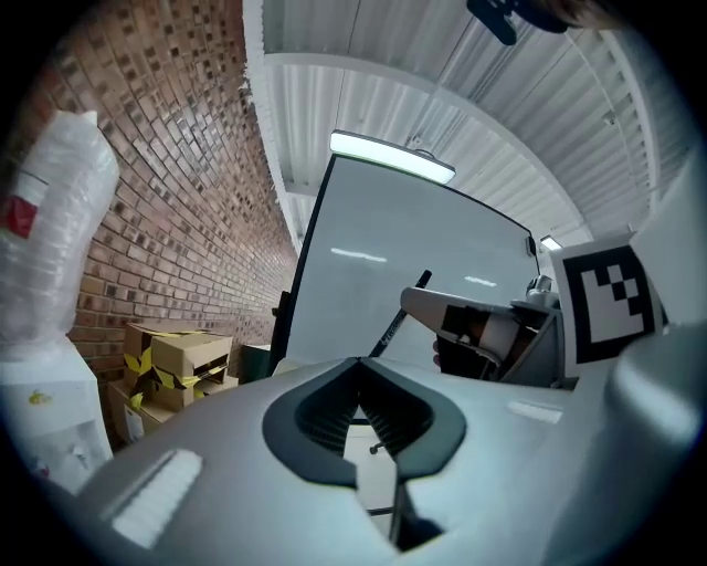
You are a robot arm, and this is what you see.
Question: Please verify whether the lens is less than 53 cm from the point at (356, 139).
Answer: No

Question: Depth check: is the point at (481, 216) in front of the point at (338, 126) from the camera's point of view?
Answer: Yes

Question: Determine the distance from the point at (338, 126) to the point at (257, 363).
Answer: Approximately 268.0 cm

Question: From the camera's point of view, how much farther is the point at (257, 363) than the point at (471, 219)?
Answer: Approximately 99.8 cm

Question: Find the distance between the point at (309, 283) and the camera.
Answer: Approximately 44.7 cm

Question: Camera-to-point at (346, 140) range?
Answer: Approximately 113.7 cm

